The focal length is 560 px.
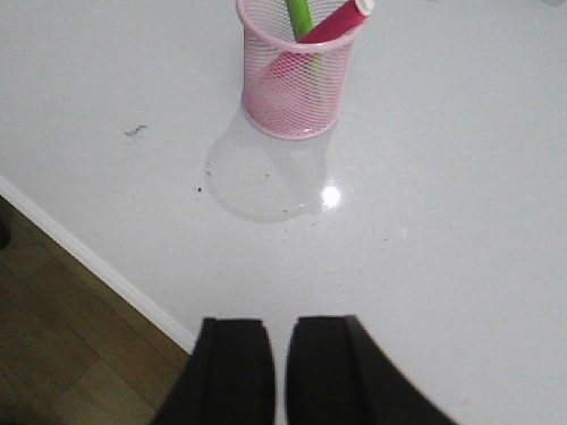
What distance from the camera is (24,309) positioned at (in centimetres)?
110.5

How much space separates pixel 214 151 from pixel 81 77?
5.28 inches

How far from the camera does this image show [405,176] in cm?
43.1

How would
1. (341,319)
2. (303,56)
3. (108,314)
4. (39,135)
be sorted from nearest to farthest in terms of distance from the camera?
(341,319) < (303,56) < (39,135) < (108,314)

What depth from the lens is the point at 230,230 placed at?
1.295ft

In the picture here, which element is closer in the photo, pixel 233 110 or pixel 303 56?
pixel 303 56

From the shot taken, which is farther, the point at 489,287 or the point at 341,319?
the point at 489,287

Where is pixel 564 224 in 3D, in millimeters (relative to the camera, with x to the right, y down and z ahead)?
(205, 9, 418)

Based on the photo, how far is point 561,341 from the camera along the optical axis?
371 mm

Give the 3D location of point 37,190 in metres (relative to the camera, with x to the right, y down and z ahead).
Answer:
(-0.177, -0.016, 0.400)

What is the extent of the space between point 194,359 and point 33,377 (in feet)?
3.552

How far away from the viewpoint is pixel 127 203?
1.312 ft

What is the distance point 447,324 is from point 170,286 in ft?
0.603

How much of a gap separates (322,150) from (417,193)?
3.13 inches

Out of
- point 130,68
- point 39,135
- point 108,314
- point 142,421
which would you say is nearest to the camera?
point 39,135

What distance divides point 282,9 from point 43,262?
93.4 cm

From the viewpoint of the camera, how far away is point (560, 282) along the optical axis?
0.393 metres

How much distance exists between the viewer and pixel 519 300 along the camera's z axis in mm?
384

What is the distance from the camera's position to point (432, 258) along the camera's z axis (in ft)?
1.297

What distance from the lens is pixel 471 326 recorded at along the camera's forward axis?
37.2cm

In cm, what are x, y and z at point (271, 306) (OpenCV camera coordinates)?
(-0.8, 6.2, 36.8)

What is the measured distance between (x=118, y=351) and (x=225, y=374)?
1.059m

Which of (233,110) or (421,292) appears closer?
(421,292)
